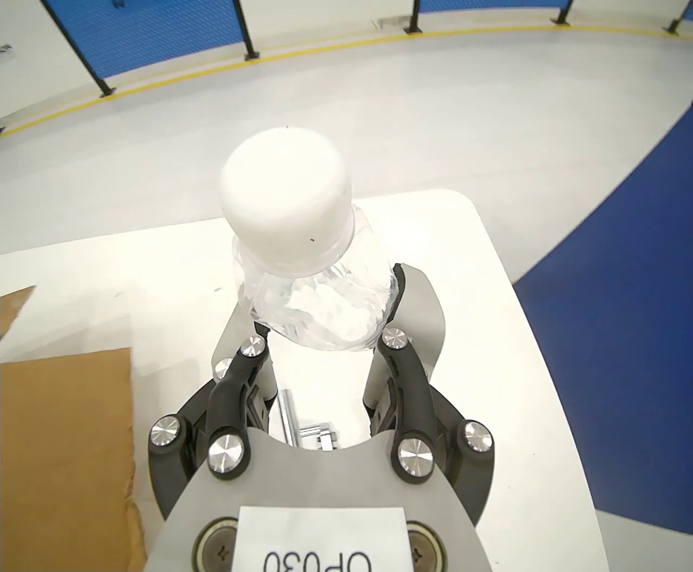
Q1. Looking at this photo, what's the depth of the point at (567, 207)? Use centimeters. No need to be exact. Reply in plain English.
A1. Looking through the camera, the point at (567, 207) is about 116 cm away.

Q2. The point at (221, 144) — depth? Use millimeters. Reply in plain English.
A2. Looking through the camera, the point at (221, 144) is about 1629 mm away.

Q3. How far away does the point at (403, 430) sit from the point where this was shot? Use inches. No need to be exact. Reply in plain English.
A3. The camera is separated from the point at (403, 430) by 3 in.

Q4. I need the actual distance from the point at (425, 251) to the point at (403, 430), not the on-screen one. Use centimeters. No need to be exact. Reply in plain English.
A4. The distance from the point at (425, 251) to the point at (403, 430) is 37 cm.

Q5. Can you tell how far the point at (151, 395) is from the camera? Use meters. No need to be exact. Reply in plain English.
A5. From the viewpoint of this photo, the point at (151, 395) is 0.34 m away.

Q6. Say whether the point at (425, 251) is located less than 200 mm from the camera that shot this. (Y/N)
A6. N

